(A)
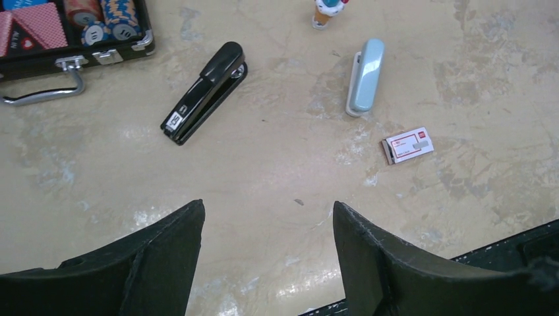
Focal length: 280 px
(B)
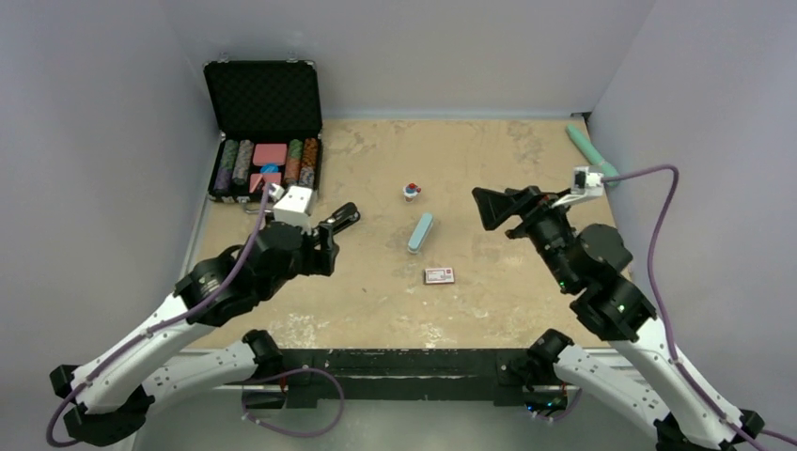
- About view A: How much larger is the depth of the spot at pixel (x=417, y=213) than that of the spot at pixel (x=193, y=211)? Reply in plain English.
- Just about 0.289m.
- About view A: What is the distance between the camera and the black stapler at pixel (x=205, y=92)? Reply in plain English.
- Somewhere near 0.355m.
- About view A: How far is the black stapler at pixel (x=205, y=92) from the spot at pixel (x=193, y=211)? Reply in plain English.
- About 0.260m apart.
